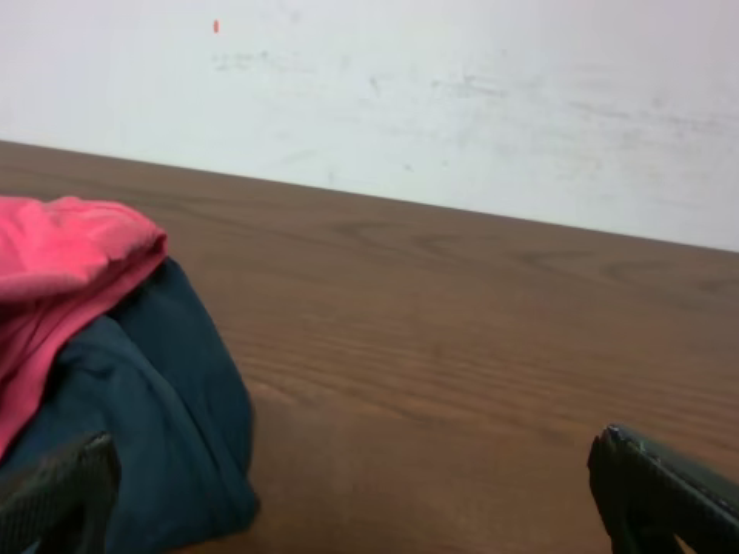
Quick one: depth of pixel (631, 53)? Report lengths in metres.
0.517

Can you tell how far pixel (219, 342) is from the camera? Report lengths in metres.
0.326

Find the distance between pixel (462, 165) and the camera. Report lengths in metres.
0.587

Which is nearer in depth, pixel (182, 120) or pixel (672, 360)?
pixel (672, 360)

From the viewpoint of this shot, is pixel (66, 480) under 0.03 m away? True or false?
false

Is pixel (60, 350) more than 0.2 m from where the picture was taken? True or false?
true

Straight-line distance, pixel (66, 480) to pixel (219, 342)? Report lengths in metres.
0.255

